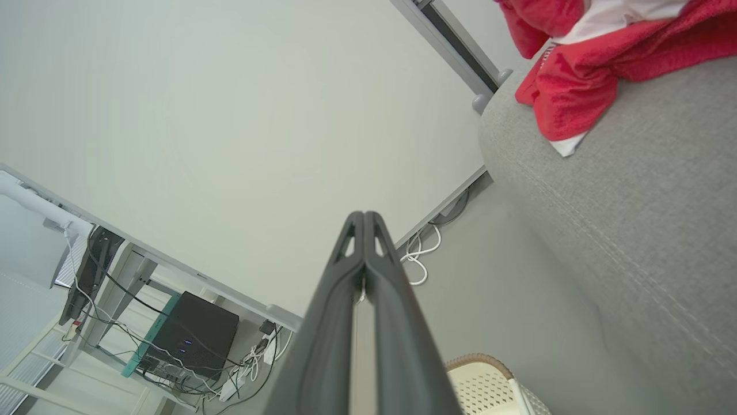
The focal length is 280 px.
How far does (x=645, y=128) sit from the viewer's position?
0.625ft

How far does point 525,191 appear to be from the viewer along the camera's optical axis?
300mm

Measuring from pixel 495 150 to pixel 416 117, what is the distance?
1.219 feet

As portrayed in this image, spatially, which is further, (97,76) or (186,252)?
(186,252)

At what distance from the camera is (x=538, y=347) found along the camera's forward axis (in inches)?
19.47

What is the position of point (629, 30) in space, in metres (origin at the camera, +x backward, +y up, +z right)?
(-0.184, 0.122, 0.185)

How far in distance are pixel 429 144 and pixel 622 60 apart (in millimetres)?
545

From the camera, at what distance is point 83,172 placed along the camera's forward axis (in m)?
0.742

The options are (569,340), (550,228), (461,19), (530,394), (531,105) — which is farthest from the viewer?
(461,19)

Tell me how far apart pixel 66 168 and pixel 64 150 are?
0.185ft

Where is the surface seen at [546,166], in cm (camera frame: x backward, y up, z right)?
(-26.7, 3.8, 17.4)

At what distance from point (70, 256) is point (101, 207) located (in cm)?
56.2

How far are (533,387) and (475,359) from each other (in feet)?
0.529

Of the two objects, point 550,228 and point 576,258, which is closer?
point 576,258

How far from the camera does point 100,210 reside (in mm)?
803

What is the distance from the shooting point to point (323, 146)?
2.410 feet

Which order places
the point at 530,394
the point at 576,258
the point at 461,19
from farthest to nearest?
the point at 461,19 > the point at 530,394 > the point at 576,258

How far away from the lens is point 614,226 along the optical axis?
190mm

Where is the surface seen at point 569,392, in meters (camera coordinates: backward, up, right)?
(-0.421, -0.292, 0.320)

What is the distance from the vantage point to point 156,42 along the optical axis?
0.597 metres

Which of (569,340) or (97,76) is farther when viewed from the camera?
(97,76)

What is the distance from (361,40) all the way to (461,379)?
0.685 meters

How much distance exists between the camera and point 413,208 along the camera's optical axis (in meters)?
0.844
